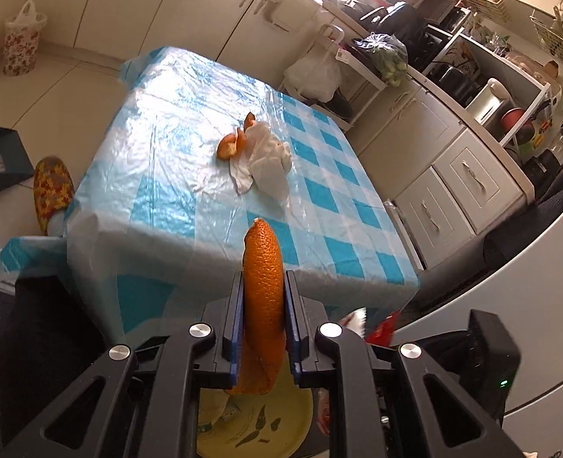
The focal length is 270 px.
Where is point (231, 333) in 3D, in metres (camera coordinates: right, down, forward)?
(-0.014, 0.030, 0.070)

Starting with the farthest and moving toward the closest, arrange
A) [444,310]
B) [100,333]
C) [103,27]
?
[103,27] → [444,310] → [100,333]

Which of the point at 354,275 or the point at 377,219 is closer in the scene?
the point at 354,275

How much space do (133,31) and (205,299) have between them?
1.260m

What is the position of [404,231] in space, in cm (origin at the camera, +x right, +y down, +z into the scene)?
(46.7, 1.3, 93.2)

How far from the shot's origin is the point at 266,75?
114.7cm

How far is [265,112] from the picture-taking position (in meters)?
0.475

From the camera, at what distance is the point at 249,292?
0.098m

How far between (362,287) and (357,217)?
0.452ft

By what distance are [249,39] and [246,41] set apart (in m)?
0.017

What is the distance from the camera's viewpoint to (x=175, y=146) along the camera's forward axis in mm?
267

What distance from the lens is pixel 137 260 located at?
186mm

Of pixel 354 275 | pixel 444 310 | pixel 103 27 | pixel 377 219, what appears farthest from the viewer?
pixel 103 27

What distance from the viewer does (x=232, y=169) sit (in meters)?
0.302

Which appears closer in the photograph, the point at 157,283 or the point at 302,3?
the point at 157,283

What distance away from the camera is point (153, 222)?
0.635 ft

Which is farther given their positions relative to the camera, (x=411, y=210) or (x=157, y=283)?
(x=411, y=210)

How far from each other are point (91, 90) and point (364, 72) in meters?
1.182

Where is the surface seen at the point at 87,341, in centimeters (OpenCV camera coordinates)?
(-15.9, 9.8, 16.2)

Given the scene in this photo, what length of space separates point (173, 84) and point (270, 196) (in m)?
0.242

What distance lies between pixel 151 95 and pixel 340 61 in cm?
94.8

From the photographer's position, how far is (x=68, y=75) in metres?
0.739

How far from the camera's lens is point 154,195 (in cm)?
21.0
